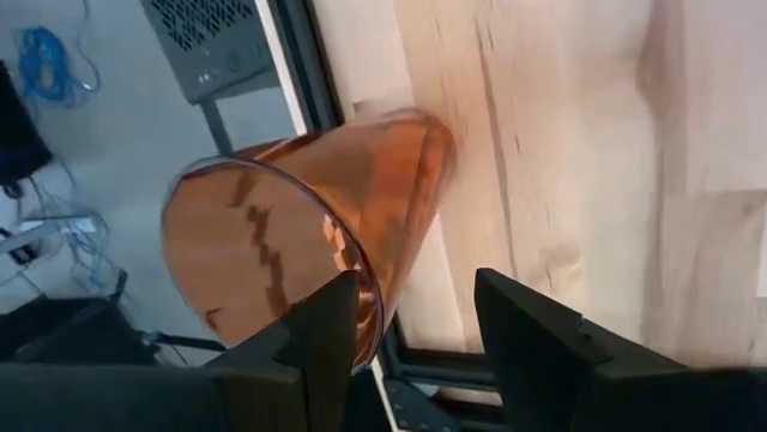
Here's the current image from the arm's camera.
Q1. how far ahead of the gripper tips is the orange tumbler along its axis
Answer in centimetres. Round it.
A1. 4 cm

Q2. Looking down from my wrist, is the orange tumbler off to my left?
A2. yep

